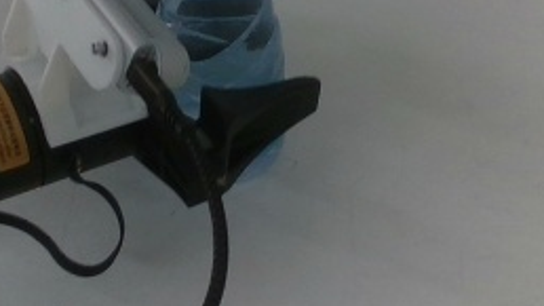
The distance from the spot at column 334, row 20 to the bottle @ column 222, row 9 is 7.9 inches.
Ranking the bottle @ column 222, row 9 and the spot at column 334, row 20 by depth, the farther comes out as the spot at column 334, row 20.
The depth of the spot at column 11, row 117 is 16.1 inches.
The spot at column 258, row 300 has a depth from the camera of 19.5 inches.
As the crow flies, the spot at column 49, row 222 to the spot at column 365, row 28 is 9.1 inches.
The spot at column 422, row 45 is at a depth of 23.5 inches.
Relative to the camera, the spot at column 49, row 222 sits at a depth of 20.6 inches.
By my estimate, the spot at column 365, row 28 is 23.9 inches from the camera.
